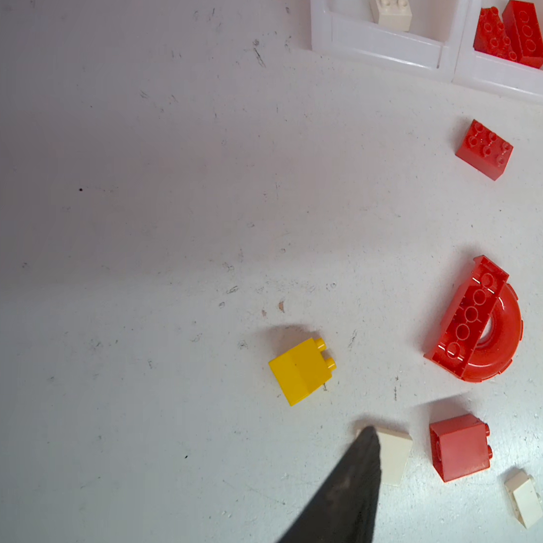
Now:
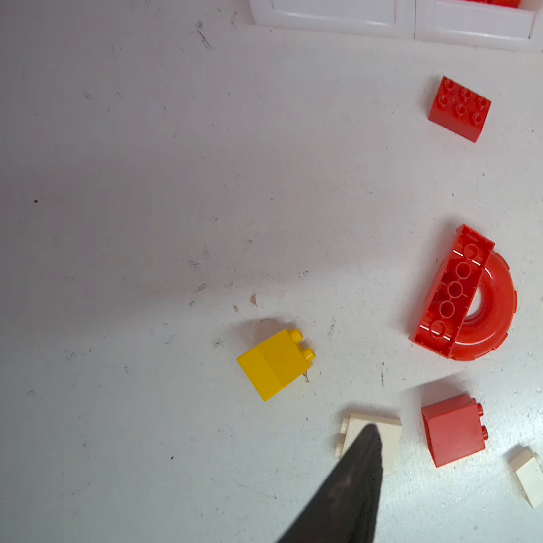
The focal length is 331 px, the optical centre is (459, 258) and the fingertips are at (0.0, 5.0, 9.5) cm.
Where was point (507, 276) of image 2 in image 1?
[515, 306]
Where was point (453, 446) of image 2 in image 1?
[460, 463]
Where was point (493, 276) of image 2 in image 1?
[504, 305]
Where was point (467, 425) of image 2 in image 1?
[475, 443]
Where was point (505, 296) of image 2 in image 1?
[513, 324]
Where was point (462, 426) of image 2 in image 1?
[470, 444]
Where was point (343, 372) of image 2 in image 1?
[359, 384]
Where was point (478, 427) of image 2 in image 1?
[485, 446]
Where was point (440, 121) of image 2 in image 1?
[466, 158]
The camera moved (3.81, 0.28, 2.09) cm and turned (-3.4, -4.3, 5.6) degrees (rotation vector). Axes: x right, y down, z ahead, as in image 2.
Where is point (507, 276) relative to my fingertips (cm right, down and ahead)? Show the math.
Same point in image 1: (515, 306)
Lens distortion: small
Corrected for the turn = (515, 306) rotated by (3.4, 4.3, -5.6) degrees = (544, 280)
Shift in x = 544 − 507 = 37 px
Pixels from centre = 544 − 459 = 85 px
Depth = (focal length × move right − pixels from centre × move ahead) ÷ shift = (331 × 3.81 − 85 × 2.09) ÷ 37 = (1261.11 − 177.65) ÷ 37 = 1083.46 ÷ 37 = 29.3 cm
Right of the camera = (x − centre x) × depth ÷ focal length = (507 − 459) × 29.3 ÷ 331 = 4.2 cm
Down from the camera = (y − centre y) × depth ÷ focal length = (276 − 258) × 29.3 ÷ 331 = 1.6 cm
From the fingertips = (right, down, depth) − fingertips = (4.2, 1.6, 29.3) − (0.0, 5.0, 9.5) = (4.2, -3.4, 19.8) cm
Would closing now pinch that exact spot? no
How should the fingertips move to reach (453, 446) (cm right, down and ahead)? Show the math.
Same point in image 1: (460, 463)
Lens distortion: small
Corrected for the turn = (460, 463) rotated by (3.4, 4.3, -5.6) degrees = (503, 436)
Shift in x = 503 − 453 = 50 px
Pixels from centre = 503 − 459 = 44 px
Depth = (focal length × move right − pixels from centre × move ahead) ÷ shift = (331 × 3.81 − 44 × 2.09) ÷ 50 = (1261.11 − 91.96) ÷ 50 = 1169.15 ÷ 50 = 23.4 cm
Right of the camera ≈ -0.4 cm
Down from the camera ≈ 12.4 cm
From the fingertips = (right, down, depth) − fingertips = (-0.4, 12.4, 23.4) − (0.0, 5.0, 9.5) = (-0.4, 7.4, 13.9) cm
Would closing now pinch that exact spot? no
